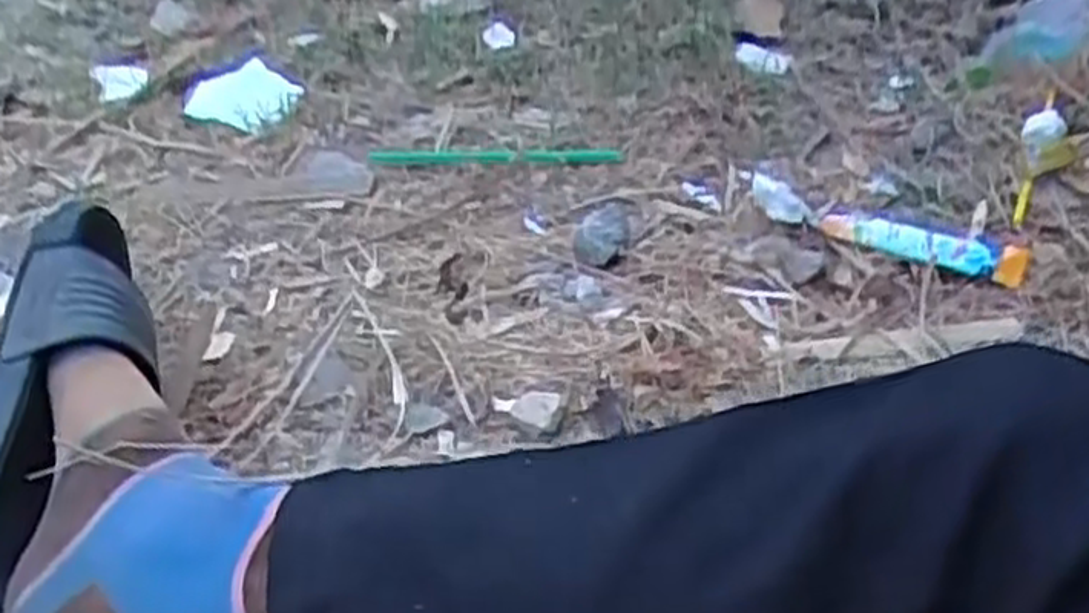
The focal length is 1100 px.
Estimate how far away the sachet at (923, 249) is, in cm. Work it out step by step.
Opposite edges: (823, 215), (1027, 271)
Physical span ≈ 15.1 cm
Span in pixels = √((1027 - 823)² + (271 - 215)²) = 212 px
Distance from the camera = focal length · physical span / span in pixels = 1100 · 15.1 / 212 = 78.3 cm
